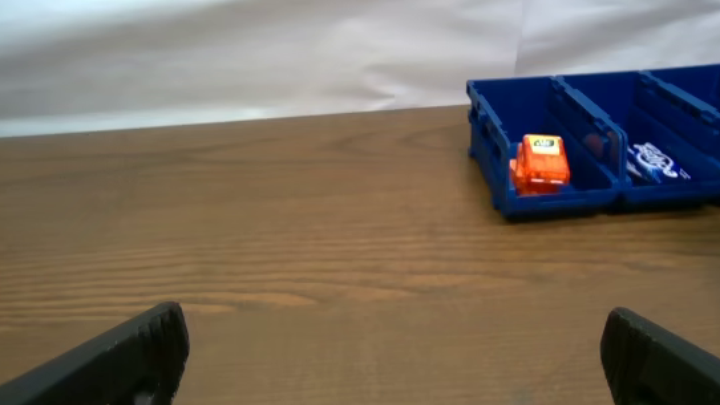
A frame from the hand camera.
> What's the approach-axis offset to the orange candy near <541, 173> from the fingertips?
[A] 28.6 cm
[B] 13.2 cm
A
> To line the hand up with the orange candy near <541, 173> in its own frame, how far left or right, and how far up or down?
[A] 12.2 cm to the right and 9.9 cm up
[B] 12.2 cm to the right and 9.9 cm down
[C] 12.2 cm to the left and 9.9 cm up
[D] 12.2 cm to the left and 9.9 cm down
B
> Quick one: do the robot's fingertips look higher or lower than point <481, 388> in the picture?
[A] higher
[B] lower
A
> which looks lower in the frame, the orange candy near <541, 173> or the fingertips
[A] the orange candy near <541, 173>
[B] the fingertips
B
